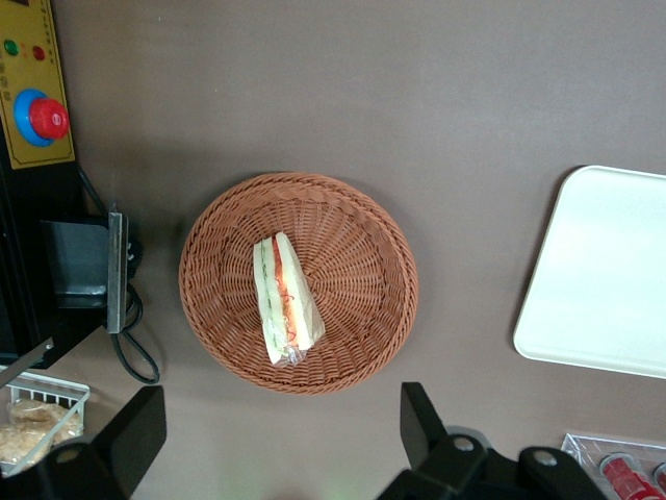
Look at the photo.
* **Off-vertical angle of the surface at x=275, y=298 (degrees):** 51 deg
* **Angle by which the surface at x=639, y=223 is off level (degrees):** 0 deg
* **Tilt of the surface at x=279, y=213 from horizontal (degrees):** 2 deg
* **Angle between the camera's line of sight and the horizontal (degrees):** 72 deg
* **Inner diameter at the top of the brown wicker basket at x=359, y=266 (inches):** 11 inches
